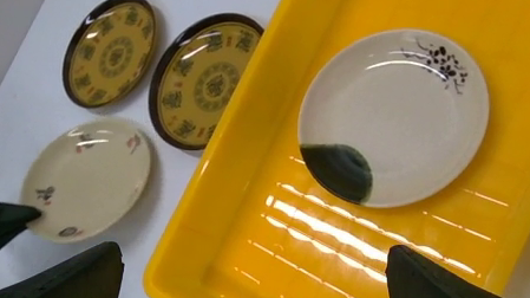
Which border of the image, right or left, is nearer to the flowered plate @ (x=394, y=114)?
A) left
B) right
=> B
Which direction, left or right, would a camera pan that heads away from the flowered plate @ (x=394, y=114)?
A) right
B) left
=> B
